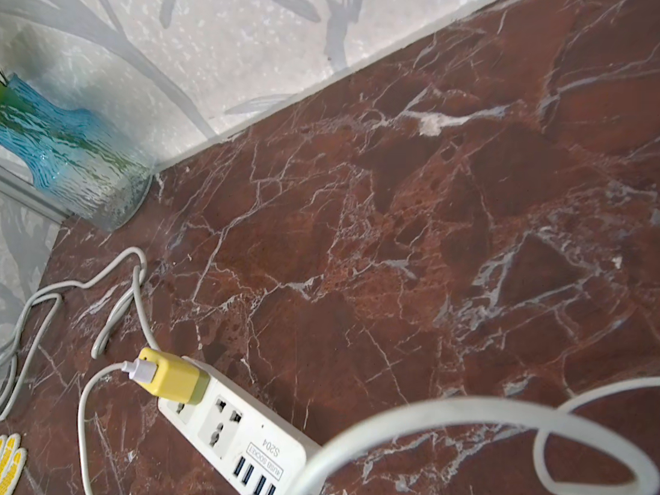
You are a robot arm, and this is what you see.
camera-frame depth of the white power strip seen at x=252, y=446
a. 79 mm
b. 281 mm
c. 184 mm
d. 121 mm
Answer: b
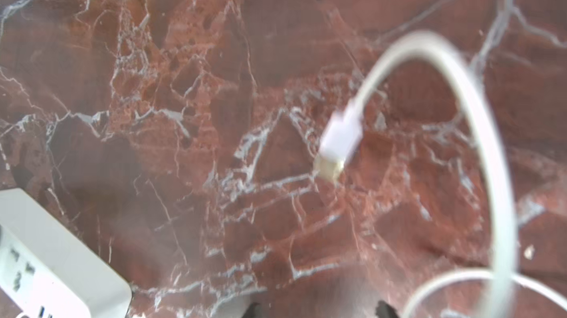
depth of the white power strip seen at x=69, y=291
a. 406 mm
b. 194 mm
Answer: b
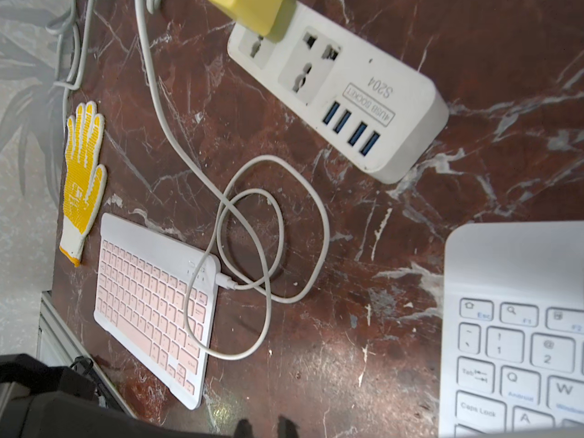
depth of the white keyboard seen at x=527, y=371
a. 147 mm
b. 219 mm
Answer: a
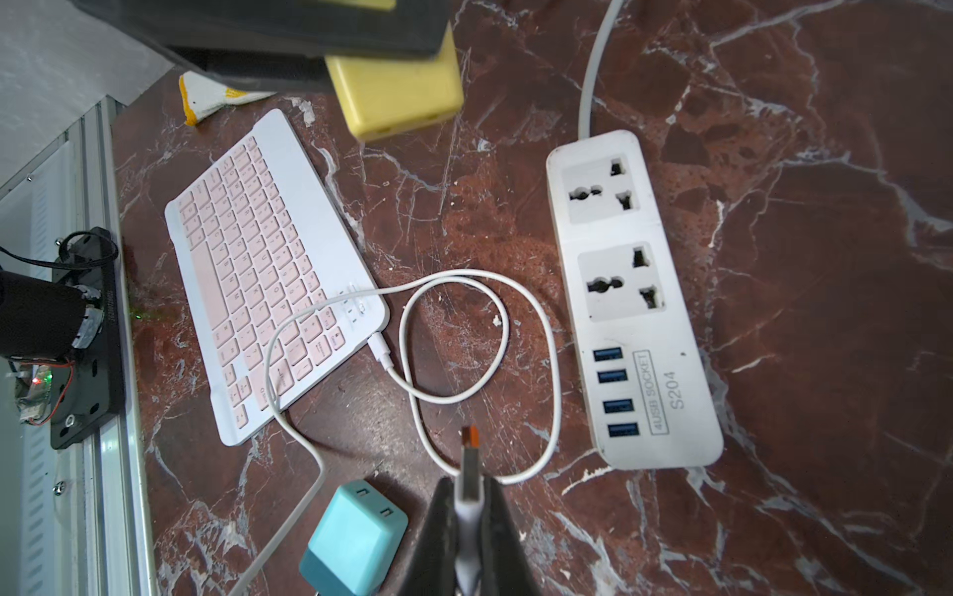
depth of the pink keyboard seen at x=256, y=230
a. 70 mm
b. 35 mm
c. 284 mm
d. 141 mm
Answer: c
